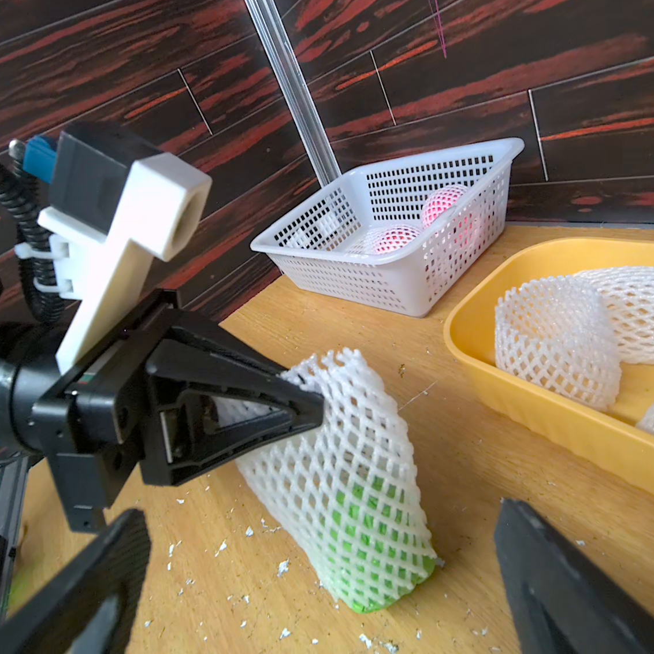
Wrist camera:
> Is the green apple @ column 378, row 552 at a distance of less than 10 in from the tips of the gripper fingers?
Yes.
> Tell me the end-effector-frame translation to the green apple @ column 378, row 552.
1.2 in right, 4.4 in down, 2.6 in forward.
